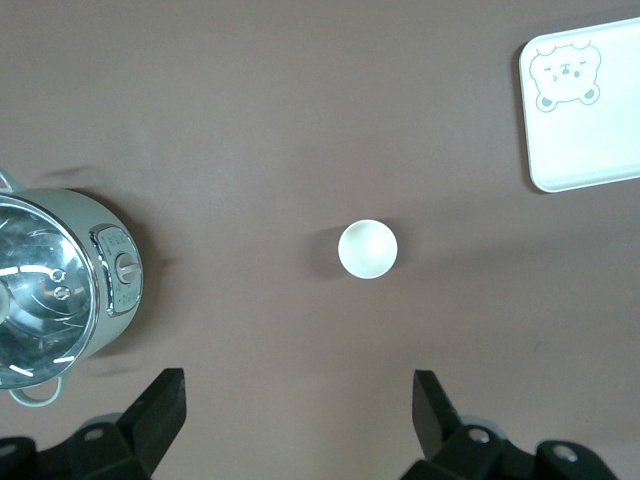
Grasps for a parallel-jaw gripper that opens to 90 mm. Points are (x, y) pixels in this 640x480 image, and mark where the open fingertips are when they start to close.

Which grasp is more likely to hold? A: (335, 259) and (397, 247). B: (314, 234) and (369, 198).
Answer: A

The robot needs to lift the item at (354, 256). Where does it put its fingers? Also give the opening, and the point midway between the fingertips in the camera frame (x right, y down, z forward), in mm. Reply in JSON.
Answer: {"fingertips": [[340, 266], [391, 226]], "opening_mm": 90, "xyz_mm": [59, 3, 540]}

